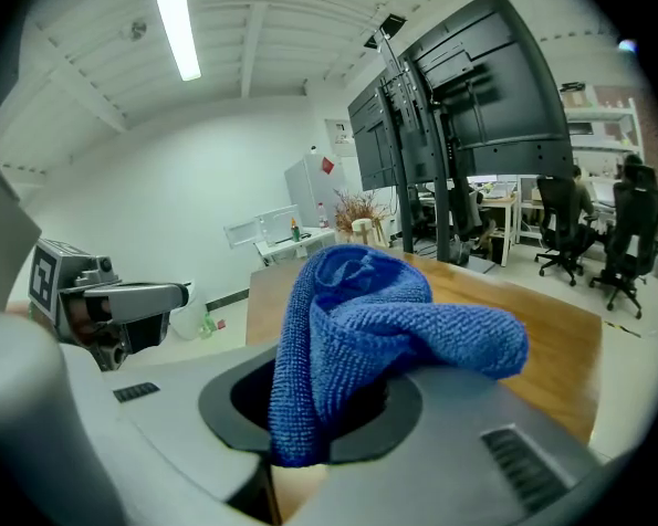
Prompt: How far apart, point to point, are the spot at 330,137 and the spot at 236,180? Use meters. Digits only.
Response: 1.4

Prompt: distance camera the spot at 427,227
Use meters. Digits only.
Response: 2.6

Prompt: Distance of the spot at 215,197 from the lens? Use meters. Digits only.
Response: 1.7

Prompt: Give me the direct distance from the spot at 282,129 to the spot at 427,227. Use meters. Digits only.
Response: 2.7

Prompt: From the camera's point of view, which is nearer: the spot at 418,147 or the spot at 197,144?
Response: spot at 418,147

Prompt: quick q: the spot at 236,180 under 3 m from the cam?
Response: yes

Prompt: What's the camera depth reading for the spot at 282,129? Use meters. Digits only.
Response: 1.8

